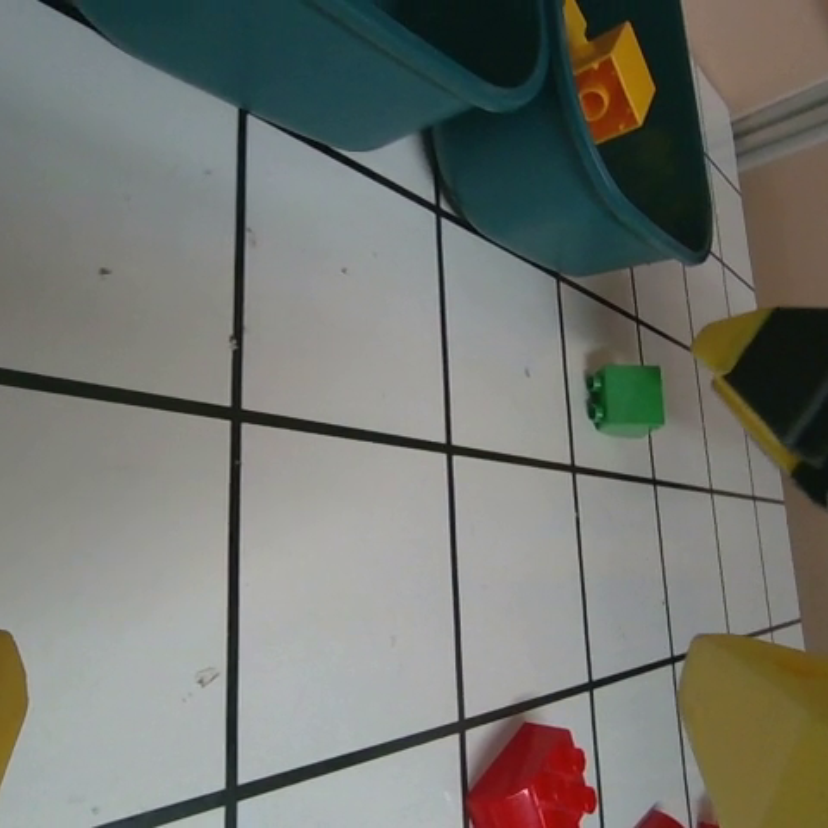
Q: Coming at the green lego at (623,392) from the side opposite the gripper: is that from the left or right in the image?
A) left
B) right
A: B
Q: With the picture turned half a revolution, where would the gripper lie relative to the green lego at (623,392), left or right?
A) left
B) right
A: B
